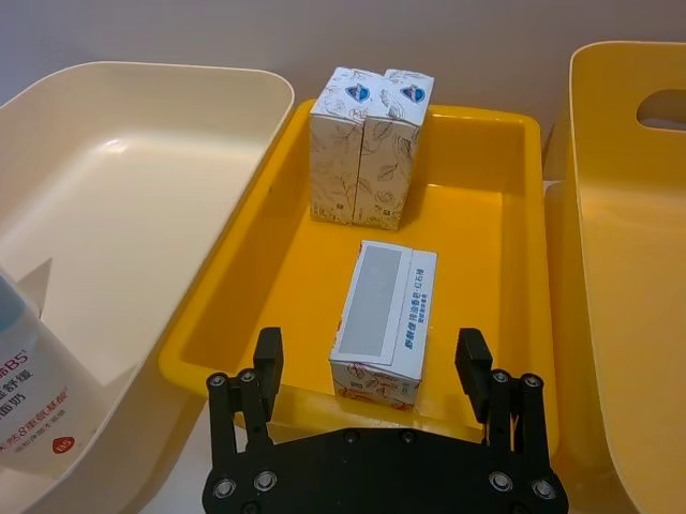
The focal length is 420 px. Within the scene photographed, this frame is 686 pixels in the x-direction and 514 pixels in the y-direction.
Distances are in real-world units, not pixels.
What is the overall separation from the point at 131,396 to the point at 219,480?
0.098 meters

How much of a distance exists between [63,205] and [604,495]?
43.5 cm

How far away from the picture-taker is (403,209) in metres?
0.343

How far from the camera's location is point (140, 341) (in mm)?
288

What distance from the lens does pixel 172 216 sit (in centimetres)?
36.1

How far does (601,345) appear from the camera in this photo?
0.268 metres

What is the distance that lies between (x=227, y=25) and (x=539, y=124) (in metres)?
0.258

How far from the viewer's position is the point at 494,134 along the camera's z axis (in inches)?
12.19

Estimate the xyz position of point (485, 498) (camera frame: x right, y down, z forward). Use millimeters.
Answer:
(36, 61, 106)

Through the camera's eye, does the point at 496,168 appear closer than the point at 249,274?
No

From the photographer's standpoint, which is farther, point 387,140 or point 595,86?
point 595,86

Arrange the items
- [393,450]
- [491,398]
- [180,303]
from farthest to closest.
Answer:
[180,303]
[491,398]
[393,450]

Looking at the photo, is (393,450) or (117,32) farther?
(117,32)

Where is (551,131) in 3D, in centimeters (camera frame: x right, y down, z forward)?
(15.9, -9.7, 32.1)

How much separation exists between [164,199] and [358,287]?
267 millimetres

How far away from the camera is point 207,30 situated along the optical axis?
13.39 inches

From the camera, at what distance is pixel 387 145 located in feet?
0.876

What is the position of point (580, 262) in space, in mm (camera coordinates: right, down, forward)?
(94, 2, 168)

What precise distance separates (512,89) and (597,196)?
0.112m

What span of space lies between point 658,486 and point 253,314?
0.247 meters

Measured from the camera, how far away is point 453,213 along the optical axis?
339 millimetres

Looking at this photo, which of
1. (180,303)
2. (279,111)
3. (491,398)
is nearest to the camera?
(491,398)

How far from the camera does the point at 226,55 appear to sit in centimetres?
35.3
